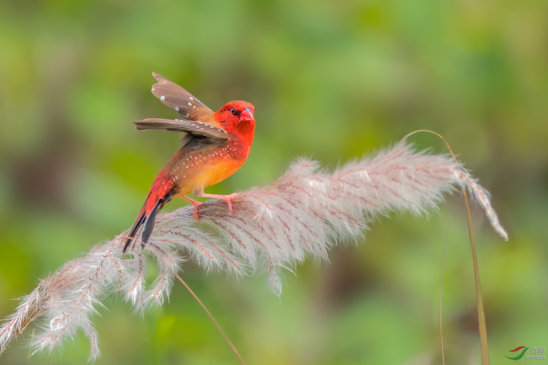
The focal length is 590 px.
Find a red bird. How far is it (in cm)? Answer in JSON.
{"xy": [196, 152], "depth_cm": 31.6}
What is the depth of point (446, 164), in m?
0.280
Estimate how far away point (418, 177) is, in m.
0.288
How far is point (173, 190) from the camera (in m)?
0.307
